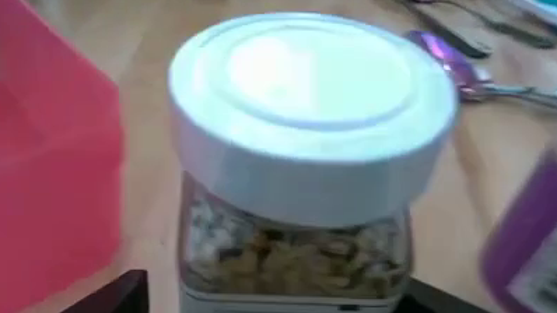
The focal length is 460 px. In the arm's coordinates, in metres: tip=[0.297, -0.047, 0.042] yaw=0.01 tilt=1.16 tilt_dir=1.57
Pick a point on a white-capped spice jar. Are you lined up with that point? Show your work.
White-capped spice jar: pixel (300, 213)
Going straight down, the gripper lands at: (254, 282)
Error right in the image ≈ 0.002 m
Error up in the image ≈ -0.020 m (as if seen from straight overhead; perspective puts the point's pixel above the landing spot)
Image right, in the arm's axes = (cos(yaw), sin(yaw)) = (cos(0.01), sin(0.01)) = (1.000, 0.010)
Image up, in the arm's axes = (-sin(yaw), cos(yaw)) = (-0.010, 1.000)
Move = error right × image right + error up × image up = 0.002 × (1.000, 0.010) + (-0.020) × (-0.010, 1.000) = (0.002, -0.020) m
Goal = tip + move = (0.297, -0.047) + (0.002, -0.020) = (0.299, -0.067) m
Distance to move = √(0.002² + (-0.020)²) = 0.02010 m
Lined up (within 0.02 m)? 0.02010 ≥ 0.02, so no
